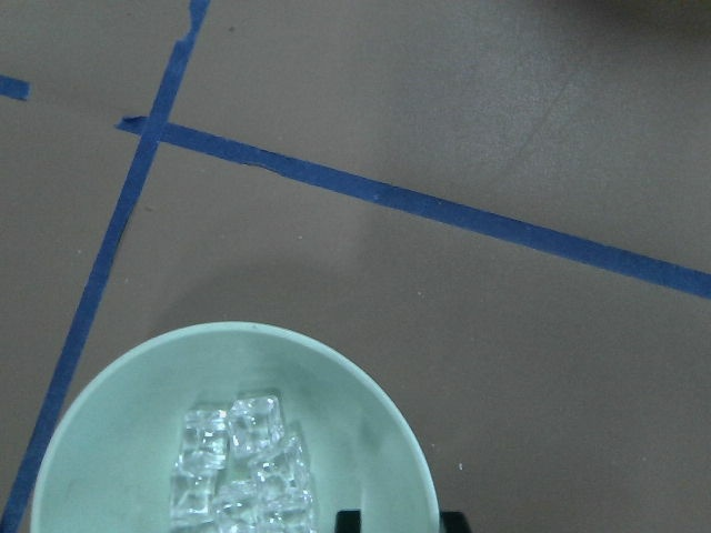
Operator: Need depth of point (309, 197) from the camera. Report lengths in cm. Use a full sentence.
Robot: Point (309, 197) lies at roughly 23.2 cm from the camera.
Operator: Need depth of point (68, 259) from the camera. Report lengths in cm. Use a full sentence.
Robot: Point (68, 259) lies at roughly 24.2 cm from the camera.
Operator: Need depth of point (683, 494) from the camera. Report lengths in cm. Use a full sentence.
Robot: Point (683, 494) lies at roughly 20.1 cm from the camera.
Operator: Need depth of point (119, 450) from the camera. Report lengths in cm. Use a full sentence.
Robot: Point (119, 450) lies at roughly 19.8 cm from the camera.
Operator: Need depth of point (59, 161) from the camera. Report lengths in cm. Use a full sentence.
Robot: Point (59, 161) lies at roughly 24.9 cm from the camera.
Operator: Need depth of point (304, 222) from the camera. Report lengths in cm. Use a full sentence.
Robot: Point (304, 222) lies at roughly 23.1 cm from the camera.
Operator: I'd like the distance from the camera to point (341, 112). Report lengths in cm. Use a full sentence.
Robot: The range from the camera to point (341, 112) is 23.5 cm.
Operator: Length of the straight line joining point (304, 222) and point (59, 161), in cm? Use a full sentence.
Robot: Taking depth into account, point (304, 222) and point (59, 161) are 12.6 cm apart.
